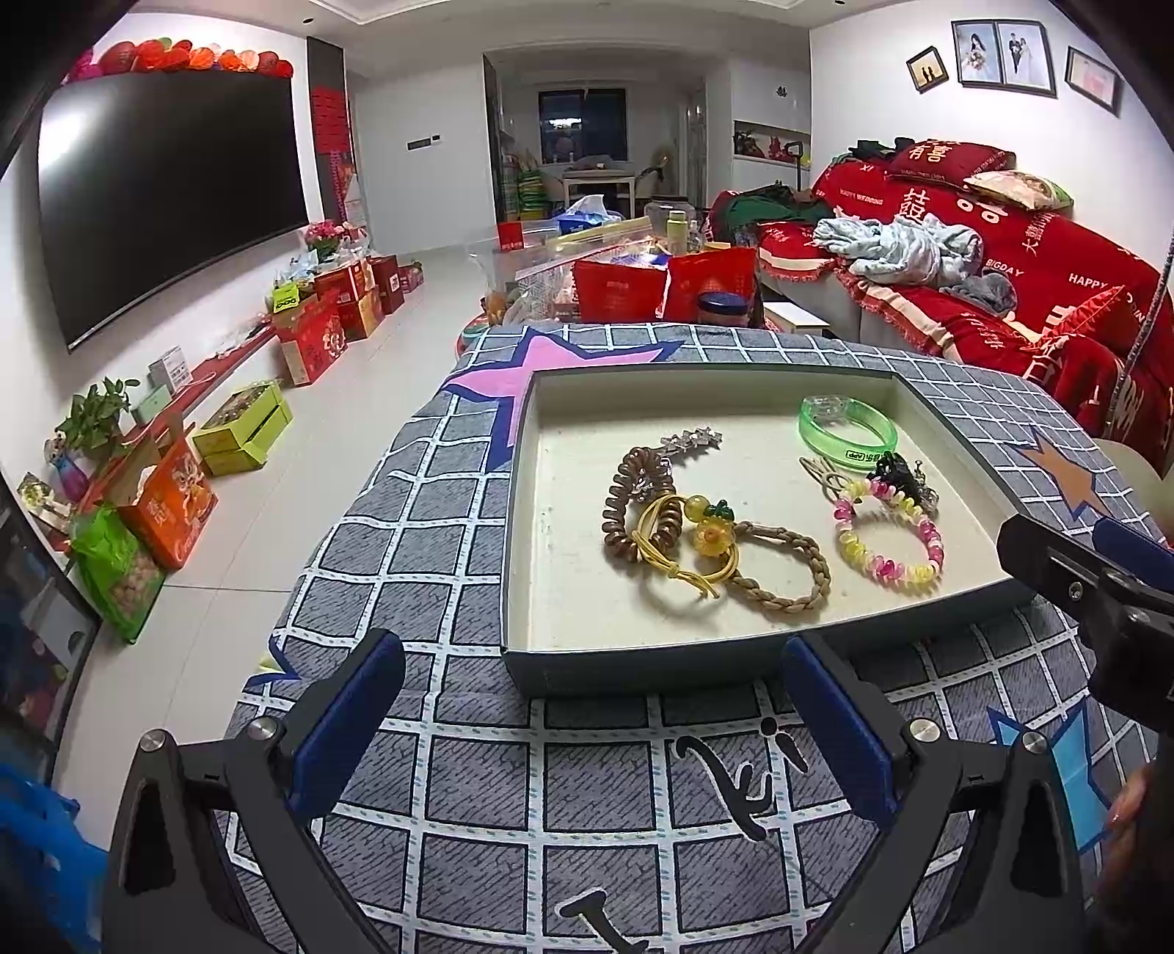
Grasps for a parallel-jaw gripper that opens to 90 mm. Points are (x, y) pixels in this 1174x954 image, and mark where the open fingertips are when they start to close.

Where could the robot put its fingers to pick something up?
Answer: [[836, 491], [941, 595]]

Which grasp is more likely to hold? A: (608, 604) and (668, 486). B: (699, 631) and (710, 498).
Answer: B

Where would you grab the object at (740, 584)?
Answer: [[636, 591], [761, 513]]

